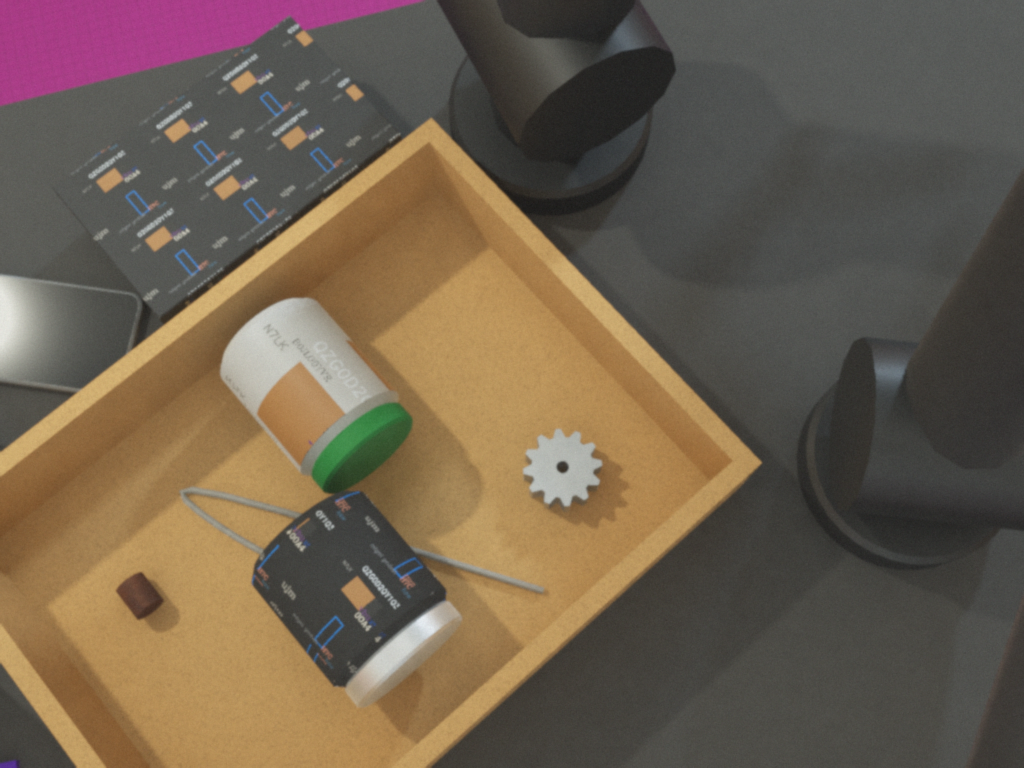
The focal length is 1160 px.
How long is the box near <226, 167>, as best you can tell? [m] Round it.
0.19 m.
Which of the two, the jar near <354, 595> or the box near <226, 167>, is further from the camera?
The box, I'd say.
